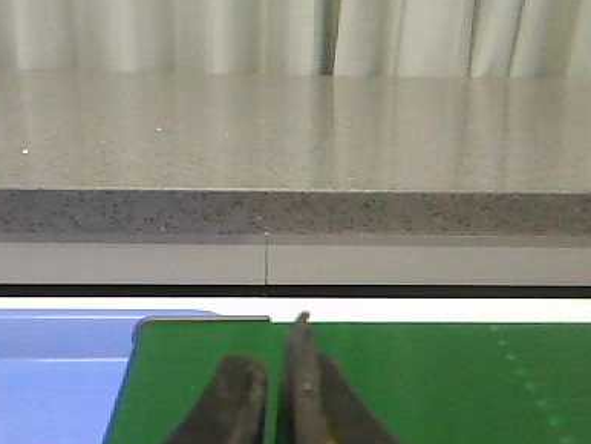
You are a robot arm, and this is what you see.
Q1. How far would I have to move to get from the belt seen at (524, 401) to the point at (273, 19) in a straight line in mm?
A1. Approximately 905 mm

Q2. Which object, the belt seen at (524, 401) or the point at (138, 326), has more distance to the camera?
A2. The point at (138, 326)

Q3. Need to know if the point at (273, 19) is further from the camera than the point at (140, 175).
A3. Yes

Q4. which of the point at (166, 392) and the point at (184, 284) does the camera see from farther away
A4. The point at (184, 284)

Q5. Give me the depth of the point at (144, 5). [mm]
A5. Approximately 1151 mm

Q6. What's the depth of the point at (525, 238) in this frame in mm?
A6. Approximately 631 mm

